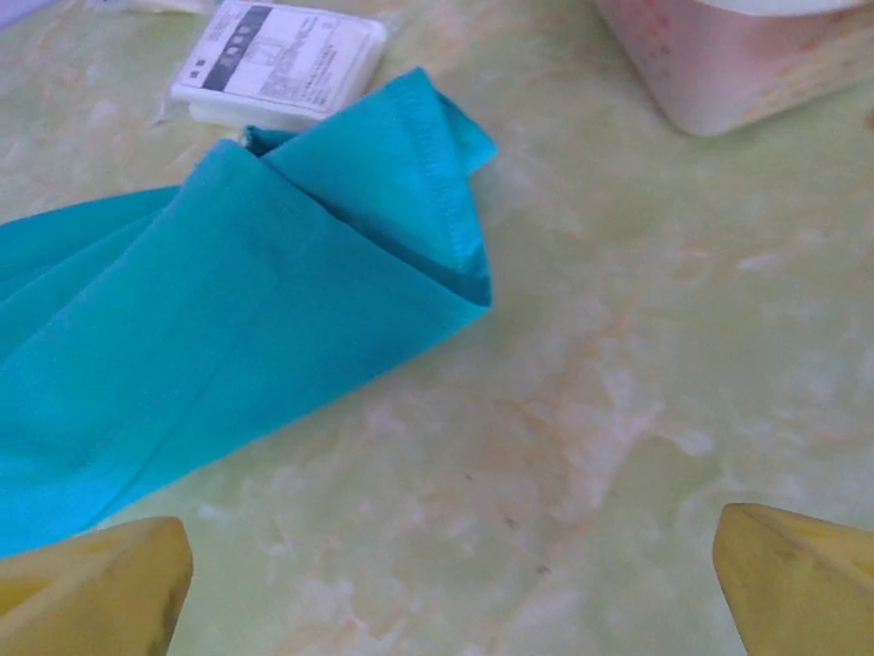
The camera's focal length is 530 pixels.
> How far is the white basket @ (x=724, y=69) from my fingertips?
17.8 cm
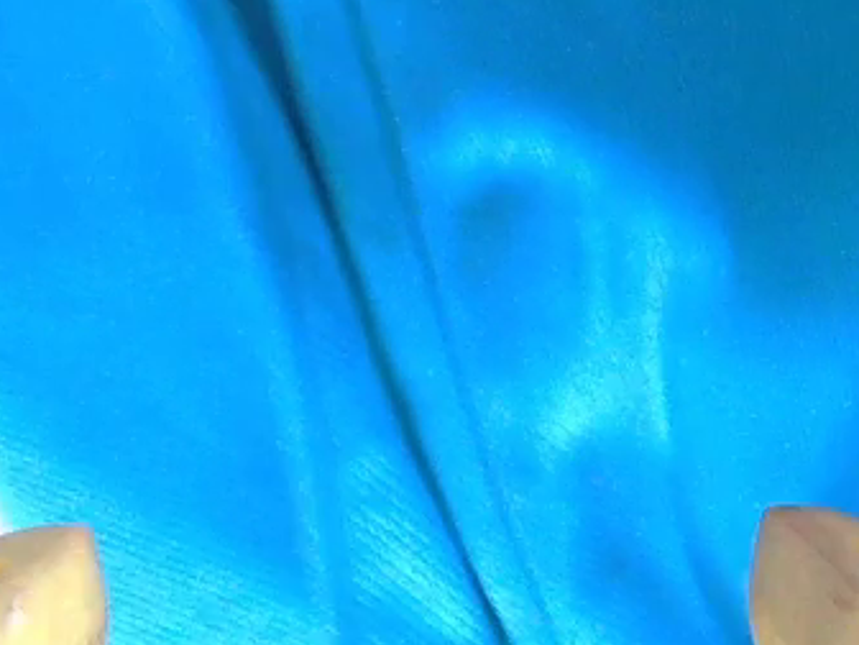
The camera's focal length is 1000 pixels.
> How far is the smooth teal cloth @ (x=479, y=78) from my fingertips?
8.0 cm
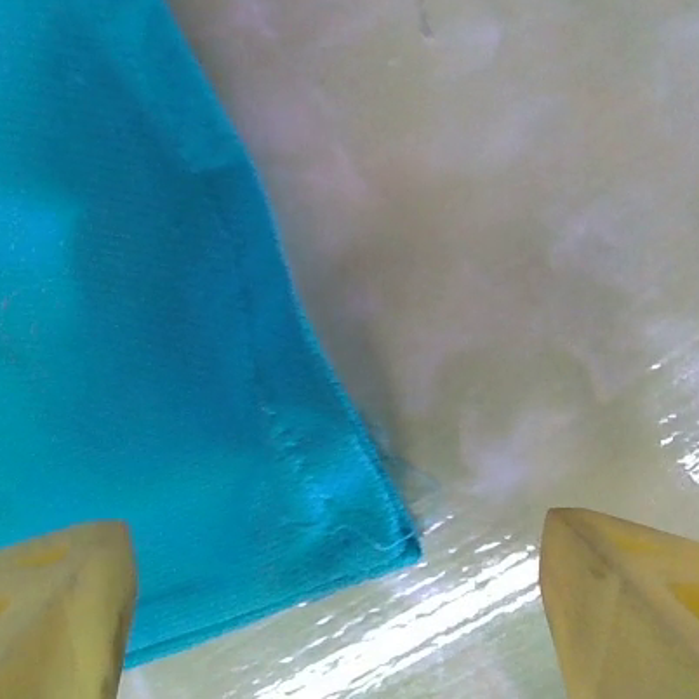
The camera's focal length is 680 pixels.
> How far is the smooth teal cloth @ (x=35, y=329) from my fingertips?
6.7 cm
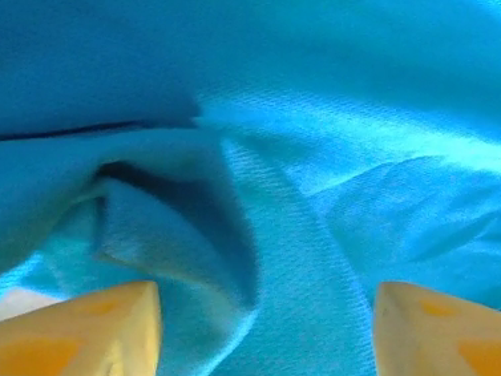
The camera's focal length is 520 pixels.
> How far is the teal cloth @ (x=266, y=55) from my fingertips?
6.7 cm
